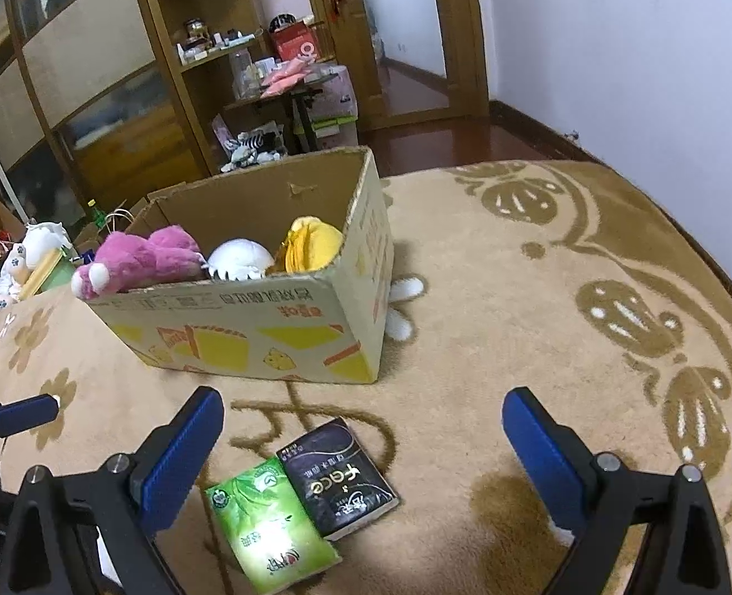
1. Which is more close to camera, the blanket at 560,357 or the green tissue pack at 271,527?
green tissue pack
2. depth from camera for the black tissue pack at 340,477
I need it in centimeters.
17.3
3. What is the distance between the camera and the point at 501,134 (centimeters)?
164.1
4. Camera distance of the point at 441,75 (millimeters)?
1705
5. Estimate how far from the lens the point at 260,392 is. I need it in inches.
10.0
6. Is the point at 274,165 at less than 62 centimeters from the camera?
yes
